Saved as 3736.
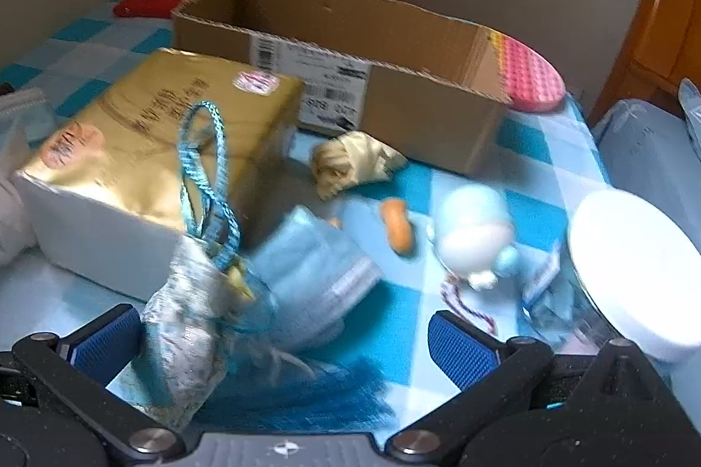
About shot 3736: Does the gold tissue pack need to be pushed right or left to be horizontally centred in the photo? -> Right
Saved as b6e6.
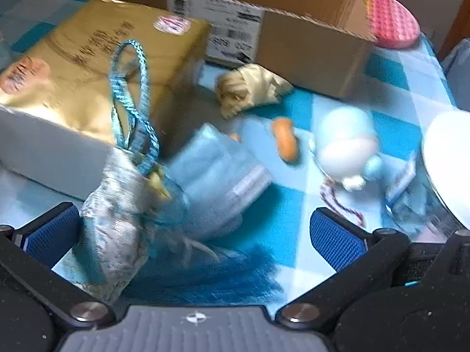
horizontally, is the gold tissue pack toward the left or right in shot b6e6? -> Left
